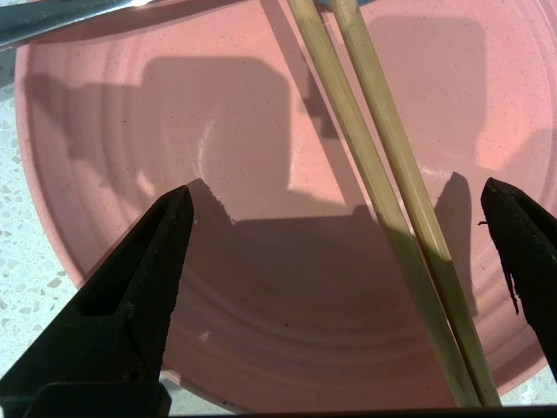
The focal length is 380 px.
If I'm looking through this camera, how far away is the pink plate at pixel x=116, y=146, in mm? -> 139
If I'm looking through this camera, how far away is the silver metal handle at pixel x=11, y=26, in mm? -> 125
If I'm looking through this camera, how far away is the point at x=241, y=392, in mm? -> 120
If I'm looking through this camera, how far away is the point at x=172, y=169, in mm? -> 143
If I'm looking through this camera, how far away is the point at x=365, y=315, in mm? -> 138
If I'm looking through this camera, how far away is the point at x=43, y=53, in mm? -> 127
